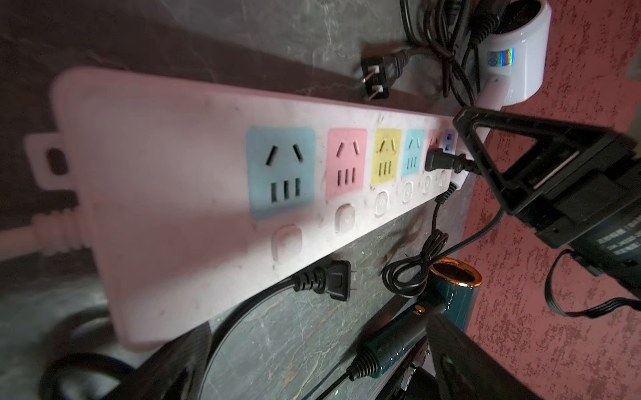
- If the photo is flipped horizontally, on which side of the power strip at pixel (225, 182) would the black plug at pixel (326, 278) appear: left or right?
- left
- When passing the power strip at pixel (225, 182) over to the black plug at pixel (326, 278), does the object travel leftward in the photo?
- no
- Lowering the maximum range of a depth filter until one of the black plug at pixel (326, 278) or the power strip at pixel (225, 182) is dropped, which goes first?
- the black plug
